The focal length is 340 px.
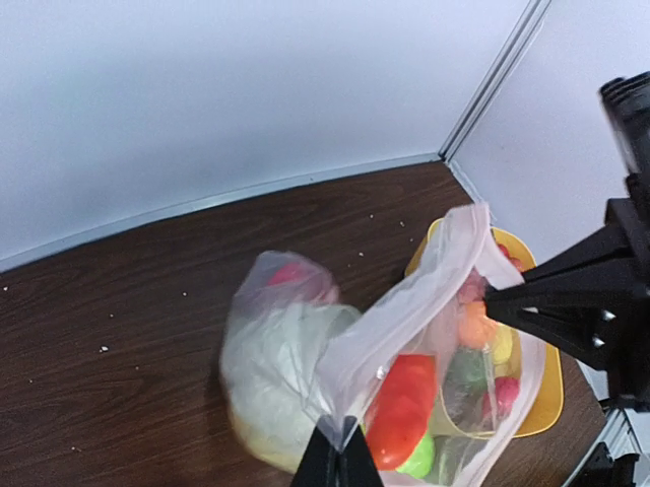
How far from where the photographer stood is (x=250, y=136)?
491mm

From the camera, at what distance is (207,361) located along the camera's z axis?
0.406 meters

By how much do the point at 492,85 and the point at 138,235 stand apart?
0.728 m

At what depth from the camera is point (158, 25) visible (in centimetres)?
28.5

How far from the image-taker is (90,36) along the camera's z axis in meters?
0.248

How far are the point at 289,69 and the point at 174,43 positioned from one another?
166 mm

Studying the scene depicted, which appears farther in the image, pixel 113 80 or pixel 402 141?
pixel 402 141

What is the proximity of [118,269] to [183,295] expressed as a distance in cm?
11.3

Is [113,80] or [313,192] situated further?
[313,192]

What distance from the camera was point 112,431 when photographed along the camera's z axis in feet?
1.056

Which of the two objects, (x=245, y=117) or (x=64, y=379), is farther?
(x=245, y=117)

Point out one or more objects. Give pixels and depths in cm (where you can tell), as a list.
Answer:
- zipper (411, 299): 8.3 cm
- zip-top bag (296, 355)

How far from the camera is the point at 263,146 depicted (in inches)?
20.57

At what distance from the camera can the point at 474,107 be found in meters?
0.664

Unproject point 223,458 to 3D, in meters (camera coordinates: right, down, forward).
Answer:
(-0.132, 0.246, 0.347)

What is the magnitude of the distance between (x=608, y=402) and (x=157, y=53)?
101.6 centimetres

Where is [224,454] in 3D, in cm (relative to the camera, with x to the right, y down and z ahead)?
(-13.1, 24.2, 35.1)

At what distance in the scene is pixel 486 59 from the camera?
0.565 metres
